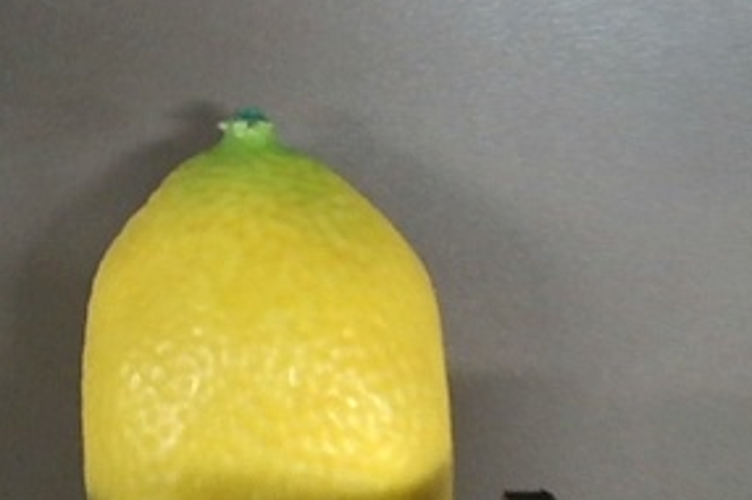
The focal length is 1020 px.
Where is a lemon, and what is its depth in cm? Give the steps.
Position in the image: (269, 425)
Endpoints: (82, 398), (448, 398)
Span in the image = 448 − 82 = 366 px
Real span ≈ 5.3 cm
Depth = focal length × real span ÷ span in the image = 1020 × 5.3 ÷ 366 = 14.8 cm
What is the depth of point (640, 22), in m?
0.180
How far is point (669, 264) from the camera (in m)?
0.187
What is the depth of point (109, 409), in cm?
14.4
